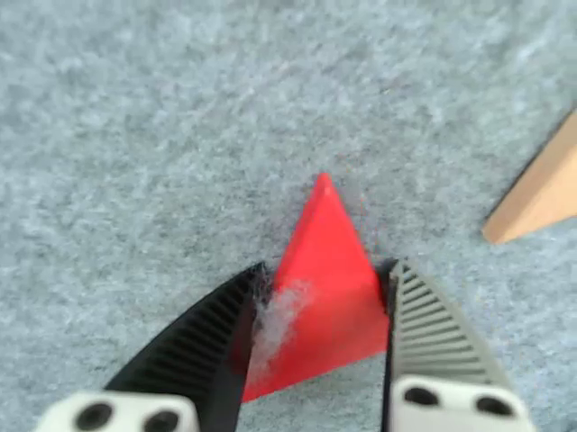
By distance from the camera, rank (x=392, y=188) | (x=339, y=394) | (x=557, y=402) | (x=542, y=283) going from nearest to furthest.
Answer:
1. (x=392, y=188)
2. (x=542, y=283)
3. (x=339, y=394)
4. (x=557, y=402)

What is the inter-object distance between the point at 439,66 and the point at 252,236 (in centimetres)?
5.8

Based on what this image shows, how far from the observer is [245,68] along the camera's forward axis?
0.080m

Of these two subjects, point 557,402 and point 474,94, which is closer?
point 474,94

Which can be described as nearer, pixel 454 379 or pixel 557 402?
pixel 454 379

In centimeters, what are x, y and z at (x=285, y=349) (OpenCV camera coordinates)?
(-0.1, 4.0, 12.3)

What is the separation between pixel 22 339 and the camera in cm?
12.3

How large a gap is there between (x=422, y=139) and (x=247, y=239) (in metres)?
0.050

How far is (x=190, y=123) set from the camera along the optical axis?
3.37 inches

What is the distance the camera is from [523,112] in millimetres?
92

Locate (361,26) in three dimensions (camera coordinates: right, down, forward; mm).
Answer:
(14, -36, 77)

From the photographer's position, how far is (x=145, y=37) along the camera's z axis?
7.5 cm

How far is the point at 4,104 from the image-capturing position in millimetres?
80

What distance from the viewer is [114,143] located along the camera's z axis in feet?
0.284

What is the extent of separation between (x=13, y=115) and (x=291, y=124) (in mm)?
56

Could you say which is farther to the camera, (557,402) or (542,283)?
(557,402)

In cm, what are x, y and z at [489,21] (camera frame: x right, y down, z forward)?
(3.9, -3.8, 7.9)

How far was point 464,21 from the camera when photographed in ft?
0.258

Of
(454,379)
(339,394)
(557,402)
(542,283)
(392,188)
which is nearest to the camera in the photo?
(454,379)

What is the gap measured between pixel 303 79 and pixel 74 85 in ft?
0.146

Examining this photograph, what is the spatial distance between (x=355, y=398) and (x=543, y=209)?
106 mm

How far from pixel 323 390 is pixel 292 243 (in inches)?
3.17

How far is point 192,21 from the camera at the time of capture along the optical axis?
0.074 meters
